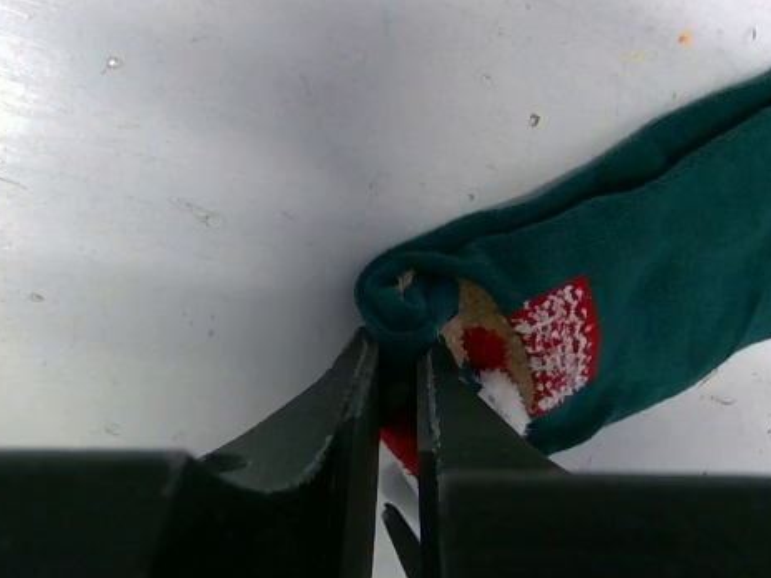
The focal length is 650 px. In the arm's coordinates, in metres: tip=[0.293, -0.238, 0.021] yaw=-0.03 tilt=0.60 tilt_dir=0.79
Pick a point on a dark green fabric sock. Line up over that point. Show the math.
Dark green fabric sock: at (770, 195)
Spot straight below the gripper: (383, 317)
Offset right in the picture ≈ 0.106 m
Offset up in the picture ≈ 0.022 m
Picture right, in the arm's axes = (cos(yaw), sin(yaw)) = (cos(-0.03), sin(-0.03)) = (1.000, -0.030)
Picture up, in the arm's axes = (-sin(yaw), cos(yaw)) = (0.030, 1.000)
Move = offset right * picture right + offset up * picture up = 0.106 * (1.000, -0.030) + 0.022 * (0.030, 1.000) = (0.107, 0.019) m
New position = tip + move = (0.293, -0.238) + (0.107, 0.019) = (0.400, -0.219) m
Distance to move = sqrt(0.107^2 + 0.019^2) = 0.109 m
Lined up already (within 0.02 m)? 0.109 >= 0.02, so no
